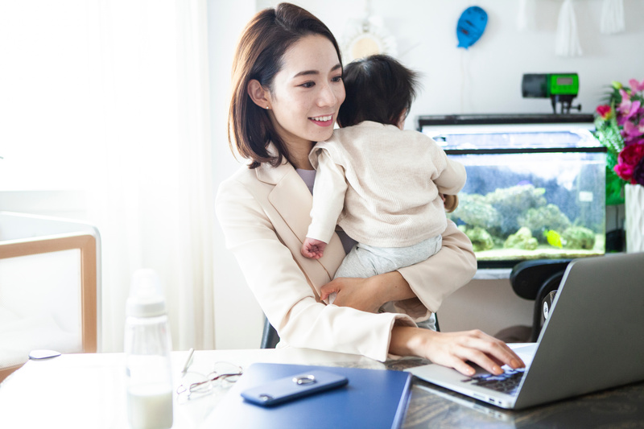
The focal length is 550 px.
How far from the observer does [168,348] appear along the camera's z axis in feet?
2.21

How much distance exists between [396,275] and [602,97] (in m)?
2.16

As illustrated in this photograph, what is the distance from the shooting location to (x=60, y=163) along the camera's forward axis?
8.34 ft

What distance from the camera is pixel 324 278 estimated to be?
1351 millimetres

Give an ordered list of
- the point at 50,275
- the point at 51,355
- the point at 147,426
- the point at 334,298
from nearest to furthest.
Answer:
1. the point at 147,426
2. the point at 51,355
3. the point at 334,298
4. the point at 50,275

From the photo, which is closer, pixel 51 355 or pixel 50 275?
pixel 51 355

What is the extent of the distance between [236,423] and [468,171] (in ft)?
7.02

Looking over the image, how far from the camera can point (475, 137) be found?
2576mm

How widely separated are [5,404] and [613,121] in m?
2.62

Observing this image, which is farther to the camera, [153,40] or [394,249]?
[153,40]

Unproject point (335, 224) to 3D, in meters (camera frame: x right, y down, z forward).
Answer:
(0.03, 0.02, 1.31)

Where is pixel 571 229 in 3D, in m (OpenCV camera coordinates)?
(1.18, 0.07, 2.62)

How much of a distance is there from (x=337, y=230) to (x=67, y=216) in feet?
5.38

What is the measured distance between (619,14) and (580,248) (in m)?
1.21

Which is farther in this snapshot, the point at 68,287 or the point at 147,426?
the point at 68,287

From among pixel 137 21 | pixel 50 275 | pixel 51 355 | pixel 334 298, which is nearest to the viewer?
pixel 51 355

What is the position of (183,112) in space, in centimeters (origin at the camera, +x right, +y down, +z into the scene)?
(-64, -47, 257)

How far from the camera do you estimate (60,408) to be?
778 millimetres

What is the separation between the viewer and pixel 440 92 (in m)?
2.88

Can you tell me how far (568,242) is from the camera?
2.63 m

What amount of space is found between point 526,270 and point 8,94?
2325mm

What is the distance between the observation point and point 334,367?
829mm

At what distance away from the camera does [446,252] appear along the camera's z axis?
55.4 inches
